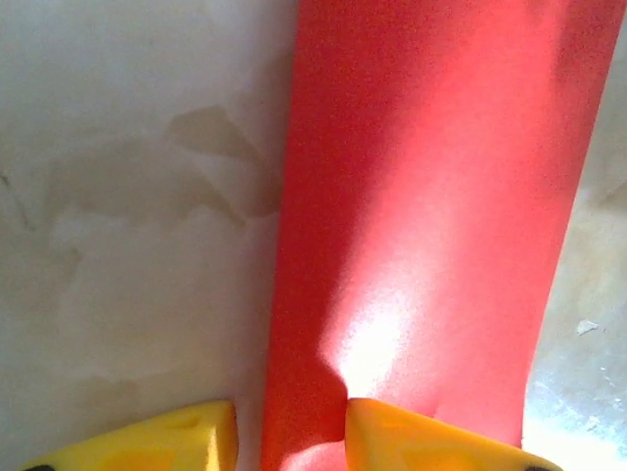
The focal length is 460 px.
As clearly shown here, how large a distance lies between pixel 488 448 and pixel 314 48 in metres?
0.07

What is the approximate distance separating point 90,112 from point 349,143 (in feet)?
0.14

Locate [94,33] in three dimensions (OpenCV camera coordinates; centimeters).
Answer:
(-2.9, -2.7, 6.0)

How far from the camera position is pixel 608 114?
0.414ft

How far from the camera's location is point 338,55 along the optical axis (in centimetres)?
7.8

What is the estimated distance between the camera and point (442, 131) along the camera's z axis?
0.10 metres

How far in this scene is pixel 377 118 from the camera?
0.09 meters

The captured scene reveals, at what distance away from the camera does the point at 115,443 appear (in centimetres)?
6.8

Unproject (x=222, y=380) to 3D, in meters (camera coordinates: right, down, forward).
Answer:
(-0.018, 0.028, 0.086)

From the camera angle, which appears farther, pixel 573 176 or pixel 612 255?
pixel 612 255

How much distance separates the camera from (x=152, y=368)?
7.8 cm

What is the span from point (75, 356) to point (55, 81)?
0.04m

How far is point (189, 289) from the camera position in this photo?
0.08 meters

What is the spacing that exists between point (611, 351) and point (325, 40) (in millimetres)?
162

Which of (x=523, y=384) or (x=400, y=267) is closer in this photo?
(x=400, y=267)

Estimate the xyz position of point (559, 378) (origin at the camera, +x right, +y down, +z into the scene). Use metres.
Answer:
(0.083, 0.048, 0.158)

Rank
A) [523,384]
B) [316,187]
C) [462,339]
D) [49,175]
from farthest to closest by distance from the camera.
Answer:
[523,384], [462,339], [316,187], [49,175]

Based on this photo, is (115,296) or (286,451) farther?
(286,451)

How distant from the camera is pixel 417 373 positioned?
0.11m

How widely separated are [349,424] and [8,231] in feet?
0.22

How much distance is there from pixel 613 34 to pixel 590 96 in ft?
0.05

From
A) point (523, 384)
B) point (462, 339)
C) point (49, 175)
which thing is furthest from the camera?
point (523, 384)

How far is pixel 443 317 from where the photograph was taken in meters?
0.11
